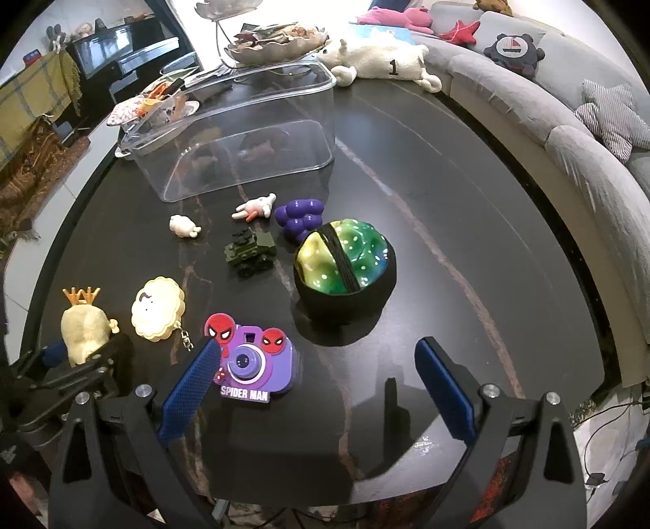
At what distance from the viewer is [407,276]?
183 millimetres

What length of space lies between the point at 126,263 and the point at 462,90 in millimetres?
1378

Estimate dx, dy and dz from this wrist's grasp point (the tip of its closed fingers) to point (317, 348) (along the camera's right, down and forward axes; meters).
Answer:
(-0.001, 0.019, 0.031)

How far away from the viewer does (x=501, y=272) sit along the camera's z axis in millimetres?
175

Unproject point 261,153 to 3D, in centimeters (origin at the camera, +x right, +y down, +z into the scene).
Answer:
(-5.7, -11.3, 23.0)

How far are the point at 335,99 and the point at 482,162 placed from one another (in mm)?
273

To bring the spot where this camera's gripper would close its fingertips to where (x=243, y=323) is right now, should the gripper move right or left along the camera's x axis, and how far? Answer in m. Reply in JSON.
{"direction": "left", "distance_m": 0.056}

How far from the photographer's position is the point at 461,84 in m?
0.80

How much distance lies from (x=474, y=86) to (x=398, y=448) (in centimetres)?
122.8

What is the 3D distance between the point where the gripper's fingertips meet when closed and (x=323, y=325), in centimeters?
4.0

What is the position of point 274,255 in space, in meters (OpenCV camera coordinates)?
(-0.036, -0.008, 0.202)

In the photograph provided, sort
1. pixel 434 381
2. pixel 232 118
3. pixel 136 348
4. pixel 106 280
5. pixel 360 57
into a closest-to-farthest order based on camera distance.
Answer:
pixel 434 381
pixel 136 348
pixel 232 118
pixel 106 280
pixel 360 57

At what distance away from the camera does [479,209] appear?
0.21 meters

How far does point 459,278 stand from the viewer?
177mm

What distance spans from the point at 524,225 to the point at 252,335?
28.5 centimetres

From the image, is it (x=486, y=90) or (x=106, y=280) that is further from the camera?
(x=486, y=90)

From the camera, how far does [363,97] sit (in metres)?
0.38

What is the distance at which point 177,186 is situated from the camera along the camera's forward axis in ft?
0.81

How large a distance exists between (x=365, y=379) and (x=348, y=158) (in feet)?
0.76

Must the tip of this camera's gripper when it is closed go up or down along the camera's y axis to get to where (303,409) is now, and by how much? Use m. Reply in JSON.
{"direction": "down", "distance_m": 0.055}

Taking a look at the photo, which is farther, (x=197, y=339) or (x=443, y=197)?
(x=443, y=197)

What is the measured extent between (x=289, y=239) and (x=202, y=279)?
0.08 metres

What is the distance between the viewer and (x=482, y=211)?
21.3cm

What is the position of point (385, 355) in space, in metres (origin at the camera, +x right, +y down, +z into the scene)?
(0.045, 0.059, 0.153)

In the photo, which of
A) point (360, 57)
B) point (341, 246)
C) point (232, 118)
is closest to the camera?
point (341, 246)

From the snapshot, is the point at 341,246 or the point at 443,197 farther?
the point at 443,197

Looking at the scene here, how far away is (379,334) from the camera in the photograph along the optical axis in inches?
6.36
